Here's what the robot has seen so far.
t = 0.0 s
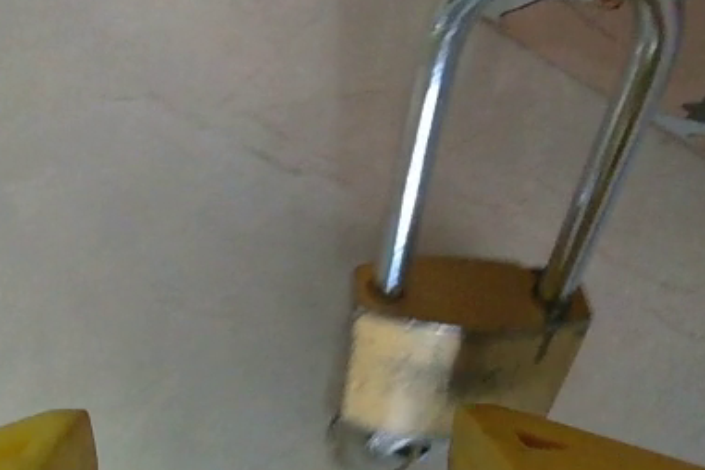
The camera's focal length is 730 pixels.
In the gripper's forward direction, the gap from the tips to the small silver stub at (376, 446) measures 0.012 meters.
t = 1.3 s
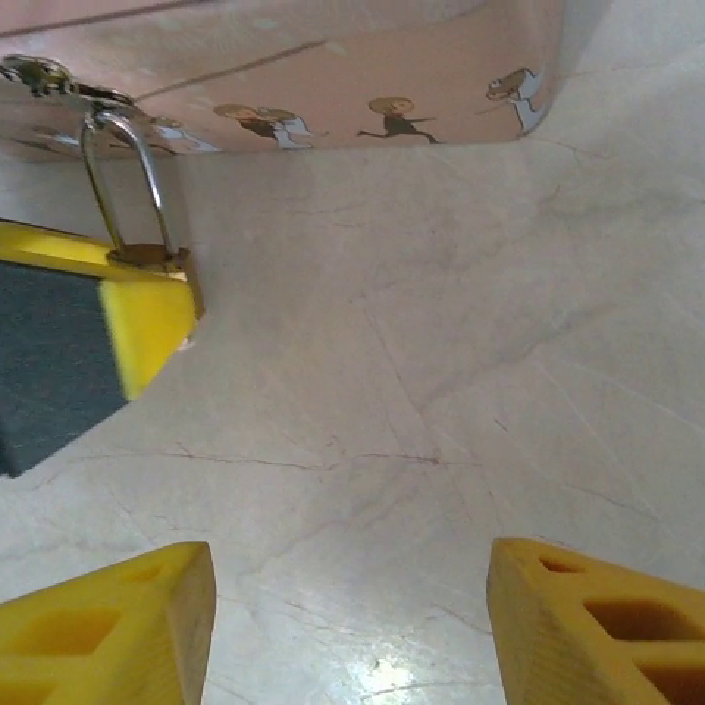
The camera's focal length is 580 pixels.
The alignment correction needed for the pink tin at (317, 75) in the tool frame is 0.007 meters left and 0.072 meters up.
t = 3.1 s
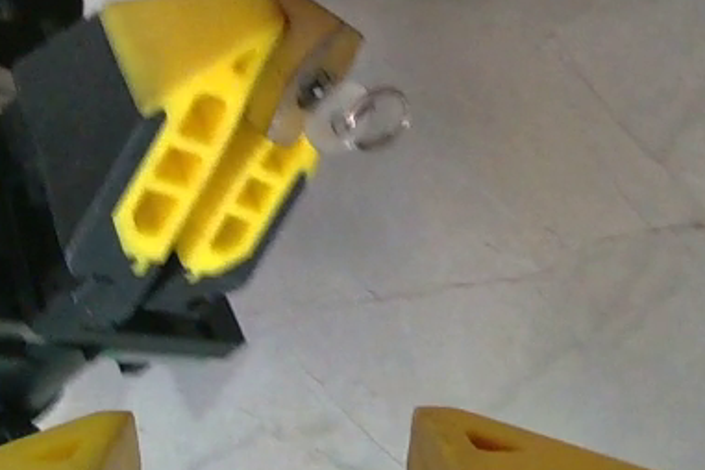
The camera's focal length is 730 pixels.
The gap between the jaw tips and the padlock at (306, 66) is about 0.083 meters.
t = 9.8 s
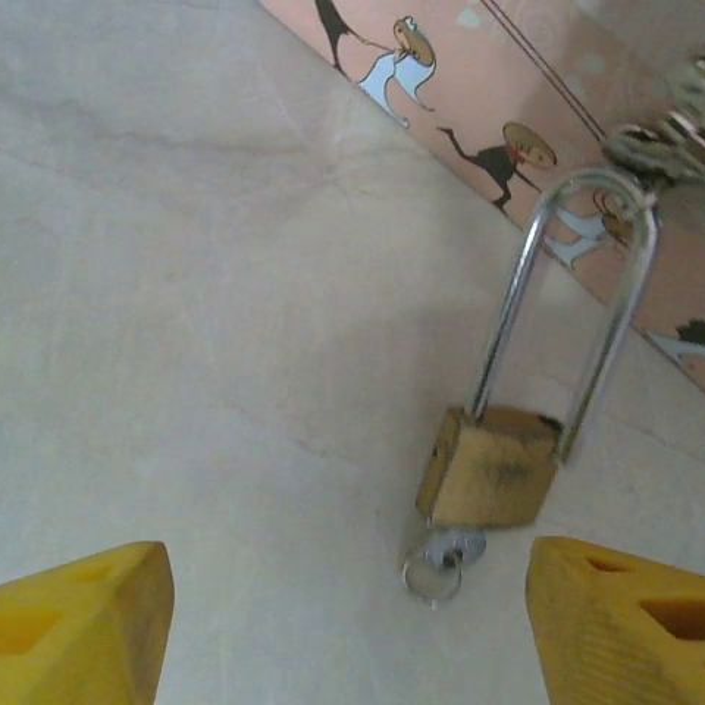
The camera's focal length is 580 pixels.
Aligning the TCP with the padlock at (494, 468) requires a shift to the right.
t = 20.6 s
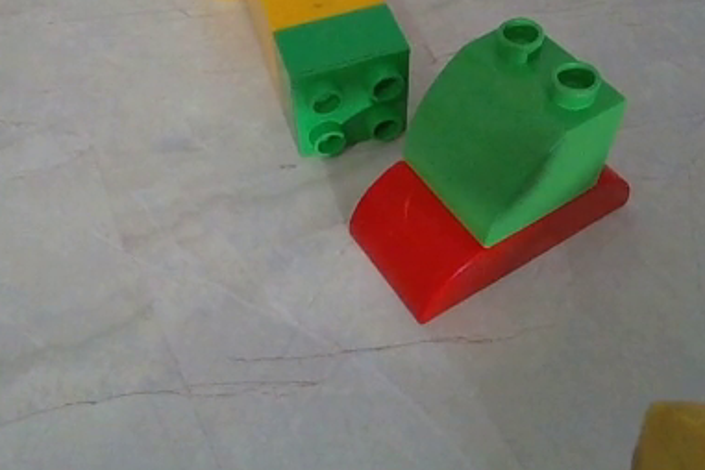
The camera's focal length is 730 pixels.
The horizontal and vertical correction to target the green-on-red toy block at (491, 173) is 0.046 meters right and 0.006 meters up.
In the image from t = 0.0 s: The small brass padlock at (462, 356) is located 0.027 meters from the end effector's fingertips.
